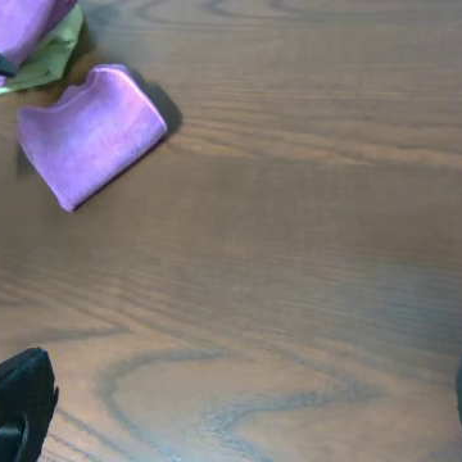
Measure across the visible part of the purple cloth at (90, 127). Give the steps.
Real size ~ 13.4 cm
Opposite edges: (35, 167), (142, 91)
Size in pixels = sqrt((142 - 35)**2 + (167 - 91)**2) = 131 px
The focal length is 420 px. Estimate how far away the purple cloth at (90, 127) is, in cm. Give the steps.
Distance = focal length * real size / size in pixels = 420 * 13.4 / 131 = 43.0 cm
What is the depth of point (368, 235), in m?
0.320
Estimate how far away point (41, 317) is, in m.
0.360
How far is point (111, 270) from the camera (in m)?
0.367
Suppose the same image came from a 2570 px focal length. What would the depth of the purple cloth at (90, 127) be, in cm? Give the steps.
Distance = focal length * real size / size in pixels = 2570 * 13.4 / 131 = 262.9 cm
